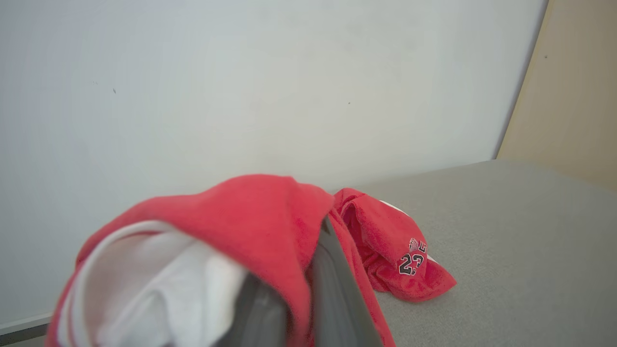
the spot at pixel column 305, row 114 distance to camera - 0.62m
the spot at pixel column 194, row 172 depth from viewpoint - 0.57m
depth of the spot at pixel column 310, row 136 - 0.65m
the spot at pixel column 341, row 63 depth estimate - 0.59m
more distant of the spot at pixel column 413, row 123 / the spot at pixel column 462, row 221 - The spot at pixel column 413, row 123
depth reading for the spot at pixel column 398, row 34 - 0.61m
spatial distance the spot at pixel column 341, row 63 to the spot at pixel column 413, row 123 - 0.34m
